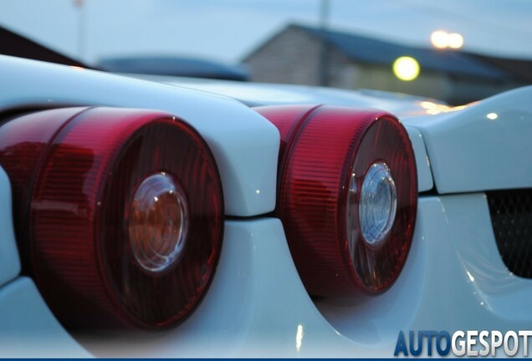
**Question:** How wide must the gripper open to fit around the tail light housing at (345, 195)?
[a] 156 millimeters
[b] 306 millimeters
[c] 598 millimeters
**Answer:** a

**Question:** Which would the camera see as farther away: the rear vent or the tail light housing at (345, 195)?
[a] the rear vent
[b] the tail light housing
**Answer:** a

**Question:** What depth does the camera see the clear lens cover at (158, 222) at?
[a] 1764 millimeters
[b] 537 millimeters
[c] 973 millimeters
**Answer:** c

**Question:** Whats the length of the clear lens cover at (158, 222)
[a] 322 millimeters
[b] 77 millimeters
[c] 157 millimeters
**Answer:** b

